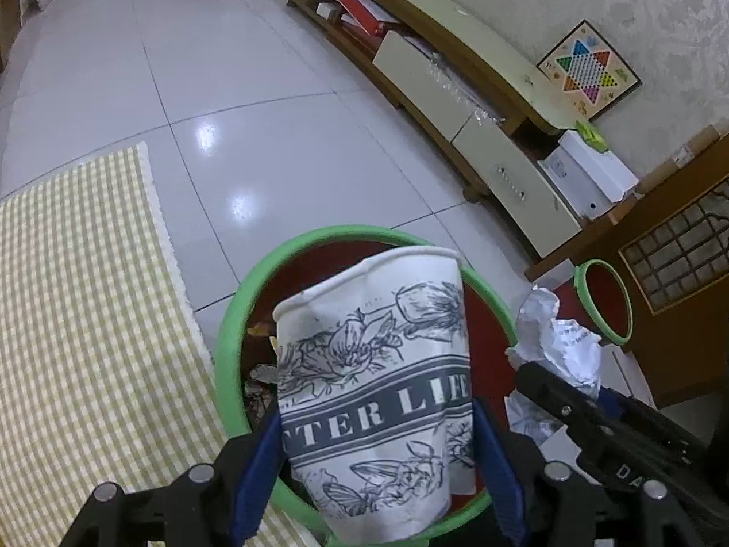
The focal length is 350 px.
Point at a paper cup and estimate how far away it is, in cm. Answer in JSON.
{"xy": [378, 390], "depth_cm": 9.6}
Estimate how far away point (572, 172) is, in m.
0.863
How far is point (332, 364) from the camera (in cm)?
10.3
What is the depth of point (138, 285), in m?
0.214
